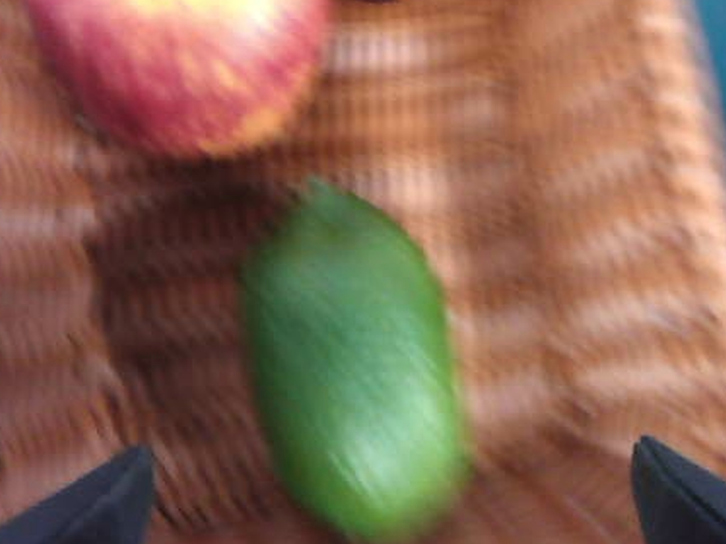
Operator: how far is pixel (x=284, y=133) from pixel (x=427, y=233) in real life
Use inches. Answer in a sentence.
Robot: The segment joining pixel (x=427, y=233) and pixel (x=284, y=133) has a length of 2.1 inches.
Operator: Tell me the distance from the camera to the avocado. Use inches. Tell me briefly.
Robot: The avocado lies at roughly 6.7 inches from the camera.
